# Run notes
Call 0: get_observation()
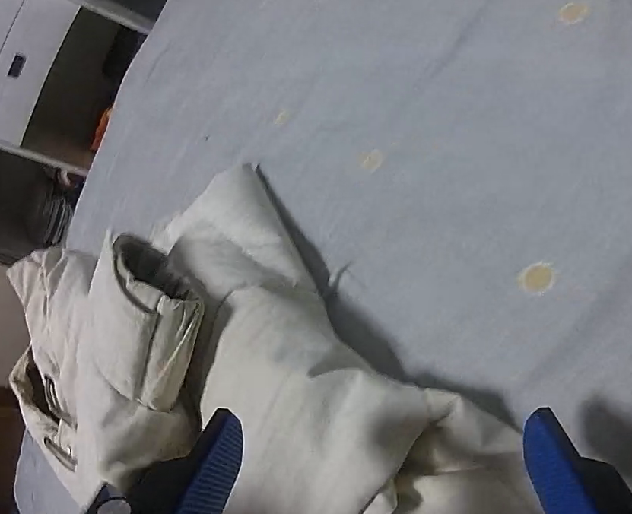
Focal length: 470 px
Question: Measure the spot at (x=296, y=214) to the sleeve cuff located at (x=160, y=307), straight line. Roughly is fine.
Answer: The actual distance between the spot at (x=296, y=214) and the sleeve cuff located at (x=160, y=307) is close to 12 cm.

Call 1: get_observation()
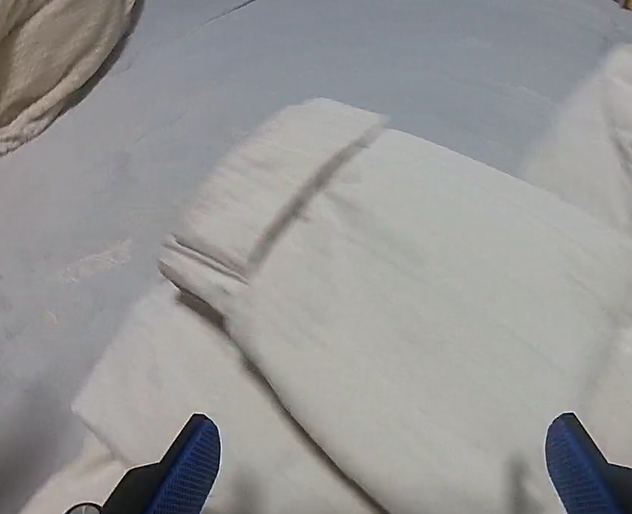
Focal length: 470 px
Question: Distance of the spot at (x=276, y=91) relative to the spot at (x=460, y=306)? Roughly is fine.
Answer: The Euclidean distance from the spot at (x=460, y=306) to the spot at (x=276, y=91) measures 36 cm.

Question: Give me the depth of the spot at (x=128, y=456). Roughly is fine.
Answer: Seen from the camera, the spot at (x=128, y=456) lies at a depth of 18 cm.

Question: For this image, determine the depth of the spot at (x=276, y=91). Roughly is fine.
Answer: Along the camera's viewing axis, the spot at (x=276, y=91) is 45 cm out.

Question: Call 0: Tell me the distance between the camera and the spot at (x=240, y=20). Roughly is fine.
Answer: The estimated depth of the spot at (x=240, y=20) from the camera is 48 cm.

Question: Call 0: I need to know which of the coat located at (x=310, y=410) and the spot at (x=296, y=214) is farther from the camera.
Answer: Comparing the coat located at (x=310, y=410) with the spot at (x=296, y=214), the object at greater depth is the spot at (x=296, y=214).

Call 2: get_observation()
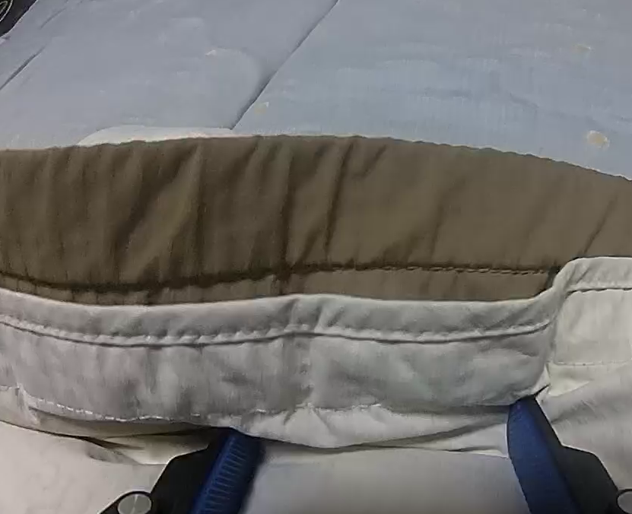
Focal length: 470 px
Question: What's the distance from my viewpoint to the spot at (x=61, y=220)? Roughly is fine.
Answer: The camera sees the spot at (x=61, y=220) at a depth of 10 cm.

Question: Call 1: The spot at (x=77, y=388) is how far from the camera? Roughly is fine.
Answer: Along the camera's viewing axis, the spot at (x=77, y=388) is 26 cm out.

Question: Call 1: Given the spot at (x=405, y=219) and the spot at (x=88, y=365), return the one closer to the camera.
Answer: Out of the spot at (x=405, y=219) and the spot at (x=88, y=365), closest to the camera is the spot at (x=405, y=219).

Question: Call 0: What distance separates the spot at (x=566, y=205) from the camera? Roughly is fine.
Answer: The scene depth at the spot at (x=566, y=205) is 16 cm.

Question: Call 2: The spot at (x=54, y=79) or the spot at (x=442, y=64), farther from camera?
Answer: Given the spot at (x=54, y=79) and the spot at (x=442, y=64), the farther one from the lens is the spot at (x=54, y=79).

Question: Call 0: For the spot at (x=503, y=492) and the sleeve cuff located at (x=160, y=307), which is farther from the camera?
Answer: When the spot at (x=503, y=492) and the sleeve cuff located at (x=160, y=307) are compared by camera distance, the farther is the sleeve cuff located at (x=160, y=307).

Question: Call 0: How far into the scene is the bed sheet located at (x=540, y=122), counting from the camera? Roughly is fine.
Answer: In camera coordinates, the bed sheet located at (x=540, y=122) has a depth of 18 cm.

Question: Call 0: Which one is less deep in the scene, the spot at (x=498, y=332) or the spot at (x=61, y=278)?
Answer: The spot at (x=498, y=332) and the spot at (x=61, y=278) differ in depth, and the closer of them is the spot at (x=498, y=332).

